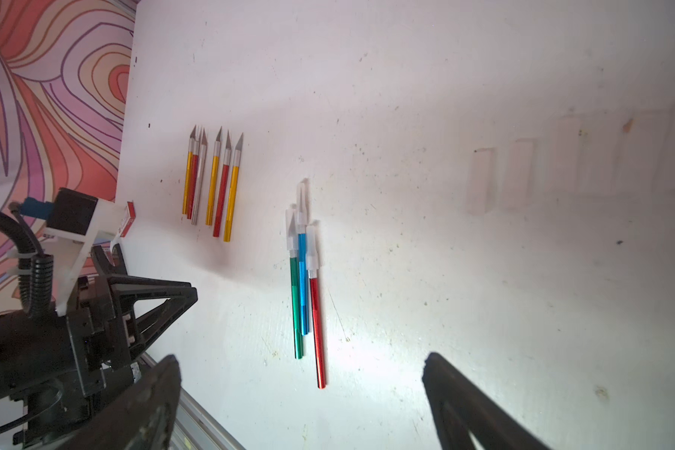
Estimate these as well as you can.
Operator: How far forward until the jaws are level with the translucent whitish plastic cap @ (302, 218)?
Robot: 6.8 in.
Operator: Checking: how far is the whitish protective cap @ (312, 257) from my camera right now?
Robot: 9.8 in.
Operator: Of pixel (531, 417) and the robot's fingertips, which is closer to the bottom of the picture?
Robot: Pixel (531, 417).
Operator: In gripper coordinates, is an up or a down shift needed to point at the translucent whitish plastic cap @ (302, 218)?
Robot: Down.
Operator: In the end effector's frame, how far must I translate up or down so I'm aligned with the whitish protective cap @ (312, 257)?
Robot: Down: 2.0 in.
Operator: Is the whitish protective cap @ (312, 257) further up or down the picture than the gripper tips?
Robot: Up.
